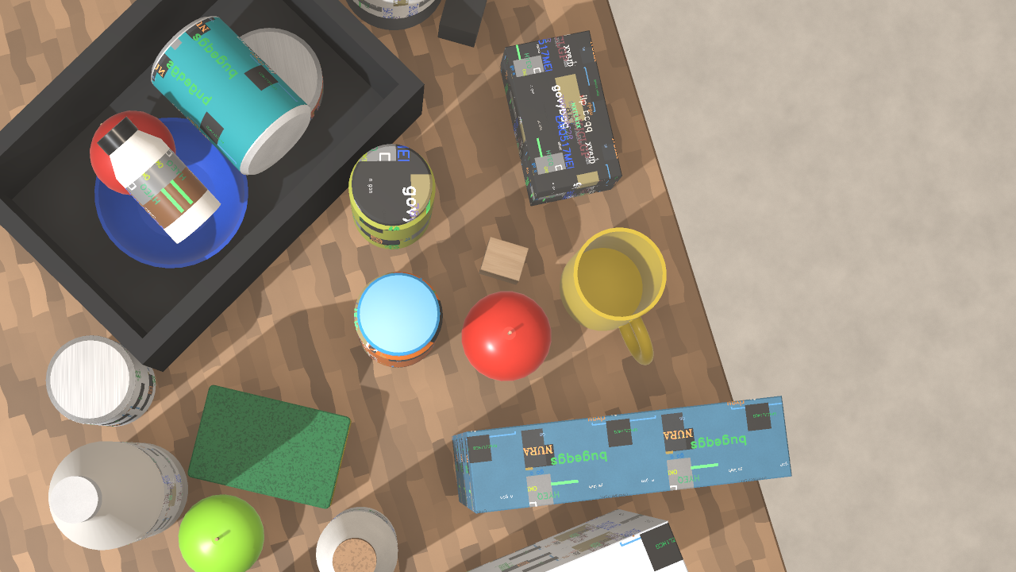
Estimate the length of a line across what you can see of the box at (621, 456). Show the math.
Physical span ≈ 5.3 cm
Opposite edges: (616, 414), (626, 495)
Span in pixels = √((626 − 616)² + (495 − 414)²) = 82 px
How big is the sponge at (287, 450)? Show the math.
Physical span ≈ 11.5 cm
Opposite edges: (198, 430), (340, 463)
Span in pixels = √((340 − 198)² + (463 − 430)²) = 146 px
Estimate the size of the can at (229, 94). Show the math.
Physical span ≈ 12.3 cm
Opposite edges: (173, 37), (286, 151)
Span in pixels = √((286 − 173)² + (151 − 37)²) = 161 px
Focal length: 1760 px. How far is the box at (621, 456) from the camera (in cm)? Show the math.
Distance from the camera = focal length × physical span / span in pixels = 1760 × 5.3 / 82 = 113.8 cm
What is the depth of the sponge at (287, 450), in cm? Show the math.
Distance from the camera = focal length × physical span / span in pixels = 1760 × 11.5 / 146 = 138.6 cm
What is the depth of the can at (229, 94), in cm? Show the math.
Distance from the camera = focal length × physical span / span in pixels = 1760 × 12.3 / 161 = 134.5 cm
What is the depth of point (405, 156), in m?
1.313
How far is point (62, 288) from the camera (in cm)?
143.4
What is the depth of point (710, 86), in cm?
242.7
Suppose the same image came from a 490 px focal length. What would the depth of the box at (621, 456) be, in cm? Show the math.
Distance from the camera = focal length × physical span / span in pixels = 490 × 5.3 / 82 = 31.7 cm
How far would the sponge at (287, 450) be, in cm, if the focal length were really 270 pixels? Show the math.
Distance from the camera = focal length × physical span / span in pixels = 270 × 11.5 / 146 = 21.3 cm
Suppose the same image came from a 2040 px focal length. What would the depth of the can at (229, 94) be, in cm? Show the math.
Distance from the camera = focal length × physical span / span in pixels = 2040 × 12.3 / 161 = 155.9 cm
